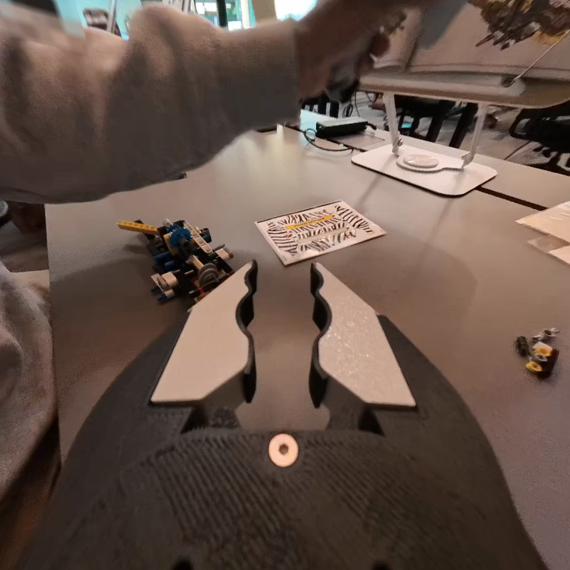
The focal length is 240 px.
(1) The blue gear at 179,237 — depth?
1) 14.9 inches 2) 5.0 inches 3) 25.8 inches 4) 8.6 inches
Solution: 4) 8.6 inches
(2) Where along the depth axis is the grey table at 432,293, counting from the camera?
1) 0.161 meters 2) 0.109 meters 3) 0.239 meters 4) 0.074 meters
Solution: 3) 0.239 meters
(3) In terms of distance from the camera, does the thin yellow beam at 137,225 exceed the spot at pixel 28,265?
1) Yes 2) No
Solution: 2) No
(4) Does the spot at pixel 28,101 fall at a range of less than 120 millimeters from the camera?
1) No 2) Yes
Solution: 1) No
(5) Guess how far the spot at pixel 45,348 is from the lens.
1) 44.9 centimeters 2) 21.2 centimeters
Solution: 2) 21.2 centimeters
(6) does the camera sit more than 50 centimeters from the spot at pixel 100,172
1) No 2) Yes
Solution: 1) No
